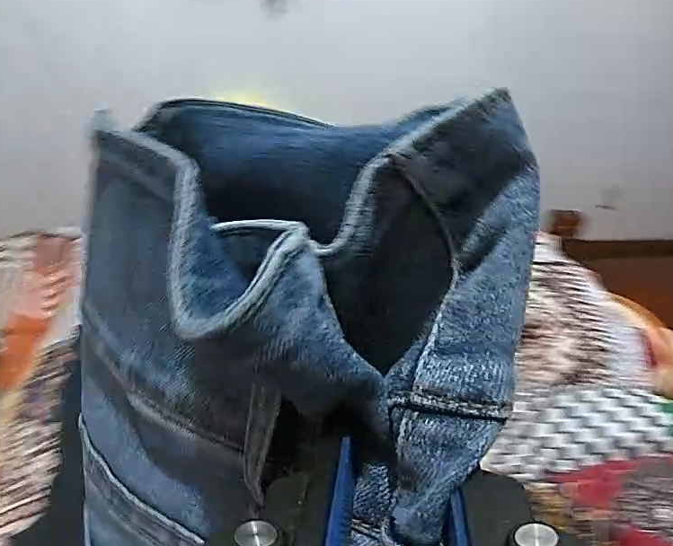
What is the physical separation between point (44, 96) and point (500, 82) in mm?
1317

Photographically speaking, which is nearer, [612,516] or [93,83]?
[612,516]

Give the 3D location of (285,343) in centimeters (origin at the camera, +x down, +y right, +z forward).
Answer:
(1.2, -0.9, 9.2)

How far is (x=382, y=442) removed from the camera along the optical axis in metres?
0.10

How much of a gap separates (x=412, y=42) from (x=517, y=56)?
32.6 centimetres

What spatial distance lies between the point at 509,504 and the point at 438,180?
0.190ft

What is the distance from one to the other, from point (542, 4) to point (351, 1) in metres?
0.57

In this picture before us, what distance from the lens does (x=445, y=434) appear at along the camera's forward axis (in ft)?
0.29

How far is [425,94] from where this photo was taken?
4.996ft

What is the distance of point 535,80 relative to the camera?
1.54m

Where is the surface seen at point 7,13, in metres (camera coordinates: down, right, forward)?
(-0.698, -0.908, 1.183)

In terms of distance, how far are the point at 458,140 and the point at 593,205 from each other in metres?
1.97

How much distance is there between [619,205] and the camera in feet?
6.06

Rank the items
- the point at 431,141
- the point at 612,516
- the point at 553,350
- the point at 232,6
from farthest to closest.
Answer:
1. the point at 232,6
2. the point at 553,350
3. the point at 612,516
4. the point at 431,141

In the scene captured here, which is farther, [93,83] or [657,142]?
[657,142]

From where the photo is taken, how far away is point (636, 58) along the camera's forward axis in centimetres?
153.0

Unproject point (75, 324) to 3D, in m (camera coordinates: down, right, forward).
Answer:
(0.062, -0.334, 0.648)

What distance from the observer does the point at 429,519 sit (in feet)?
0.29

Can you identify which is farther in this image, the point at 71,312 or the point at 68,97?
the point at 68,97

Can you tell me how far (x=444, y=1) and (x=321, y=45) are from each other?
362 mm

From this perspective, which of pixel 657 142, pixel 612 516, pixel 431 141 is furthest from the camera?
pixel 657 142

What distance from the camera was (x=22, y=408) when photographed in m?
0.54

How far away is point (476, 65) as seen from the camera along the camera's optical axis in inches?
58.71
